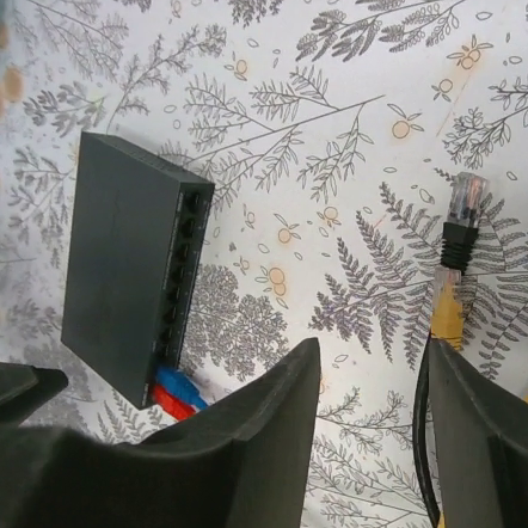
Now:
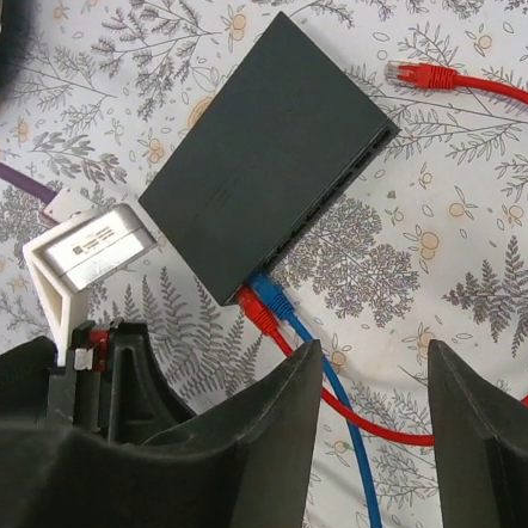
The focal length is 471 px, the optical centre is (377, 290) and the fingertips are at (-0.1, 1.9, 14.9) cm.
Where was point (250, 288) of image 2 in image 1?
[158, 384]
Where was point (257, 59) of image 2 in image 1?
[83, 180]
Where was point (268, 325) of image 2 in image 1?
[182, 414]
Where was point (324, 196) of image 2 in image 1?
[170, 275]
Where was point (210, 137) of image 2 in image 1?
[81, 264]
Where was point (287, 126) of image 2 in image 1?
[120, 227]
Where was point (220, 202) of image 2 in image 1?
[106, 317]
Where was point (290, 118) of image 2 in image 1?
[120, 219]
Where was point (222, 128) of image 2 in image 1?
[84, 251]
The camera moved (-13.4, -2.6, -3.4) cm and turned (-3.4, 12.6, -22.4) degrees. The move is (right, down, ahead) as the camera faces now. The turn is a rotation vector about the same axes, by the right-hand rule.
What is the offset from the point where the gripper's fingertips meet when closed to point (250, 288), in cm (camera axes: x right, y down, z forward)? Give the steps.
In image 1: (158, 384)
Lens distortion: small
Without the rotation = (158, 384) rotated by (3.4, -12.6, 22.4) degrees = (1, 243)
Shift in x = 1 - 250 = -249 px
Pixels from centre = 1 - 377 = -376 px
Depth = (focal length * move right - pixels from centre * move ahead) / shift = (471 * (-13.4) - (-376) * (-3.4)) / (-249) = (-6311.4 - 1278.4) / (-249) = -7589.8 / (-249) = 30.5 cm
Right of the camera = (x - centre x) * depth / focal length = (250 - 377) * 30.5 / 471 = -8.2 cm
Down from the camera = (y - centre y) * depth / focal length = (288 - 290) * 30.5 / 471 = -0.1 cm
Offset = (right, down, depth) - fingertips = (-8.2, -0.1, 30.5) - (-0.1, 1.9, 14.9) = (-8.1, -2.0, 15.6) cm
Would closing now pinch that exact spot? no
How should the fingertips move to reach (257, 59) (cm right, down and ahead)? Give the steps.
In image 1: (83, 180)
Lens distortion: small
Without the rotation = (83, 180) rotated by (3.4, -12.6, 22.4) degrees = (-5, -20)
Shift in x = -5 - 257 = -262 px
Pixels from centre = -5 - 377 = -382 px
Depth = (focal length * move right - pixels from centre * move ahead) / shift = (471 * (-13.4) - (-382) * (-3.4)) / (-262) = (-6311.4 - 1298.8) / (-262) = -7610.2 / (-262) = 29.0 cm
Right of the camera ~ -7.5 cm
Down from the camera ~ -14.4 cm
Offset = (right, down, depth) - fingertips = (-7.5, -14.4, 29.0) - (-0.1, 1.9, 14.9) = (-7.4, -16.3, 14.1) cm
Would closing now pinch that exact spot? no
